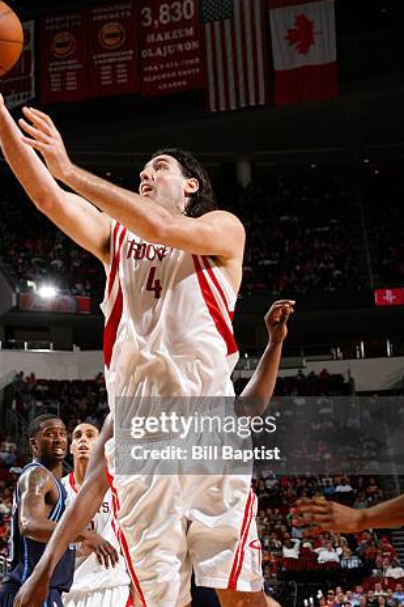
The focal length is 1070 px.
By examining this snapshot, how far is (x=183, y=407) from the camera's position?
3.90 m

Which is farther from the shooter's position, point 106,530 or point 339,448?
point 339,448

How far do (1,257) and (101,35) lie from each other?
21.6 ft

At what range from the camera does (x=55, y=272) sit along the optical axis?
91.9 ft

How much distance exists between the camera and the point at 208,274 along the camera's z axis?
4.11 meters

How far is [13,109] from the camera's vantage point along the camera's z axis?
25.5 m

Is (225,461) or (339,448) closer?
(225,461)

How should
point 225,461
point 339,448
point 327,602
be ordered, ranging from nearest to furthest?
point 225,461, point 327,602, point 339,448

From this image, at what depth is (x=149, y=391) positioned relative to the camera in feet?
12.9

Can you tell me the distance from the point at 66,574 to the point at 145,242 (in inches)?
88.2

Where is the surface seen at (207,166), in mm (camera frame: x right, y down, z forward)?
(147, -3867, 30367)

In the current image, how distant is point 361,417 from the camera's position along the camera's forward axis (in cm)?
2041

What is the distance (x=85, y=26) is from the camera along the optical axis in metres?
24.8

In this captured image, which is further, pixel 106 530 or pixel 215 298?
pixel 106 530

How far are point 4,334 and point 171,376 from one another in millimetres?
25024

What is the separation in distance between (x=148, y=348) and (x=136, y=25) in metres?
21.5

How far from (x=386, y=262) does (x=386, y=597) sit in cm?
1288

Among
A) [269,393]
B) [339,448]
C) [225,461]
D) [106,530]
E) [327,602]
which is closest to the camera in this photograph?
[225,461]

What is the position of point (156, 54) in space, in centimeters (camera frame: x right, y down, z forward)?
(-103, -562, 2418)

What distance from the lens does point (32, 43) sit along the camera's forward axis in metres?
25.1

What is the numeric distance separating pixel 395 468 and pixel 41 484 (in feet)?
52.1

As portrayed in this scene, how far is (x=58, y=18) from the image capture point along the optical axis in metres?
25.1

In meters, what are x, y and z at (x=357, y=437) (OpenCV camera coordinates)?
(2.99, 2.58, 20.72)
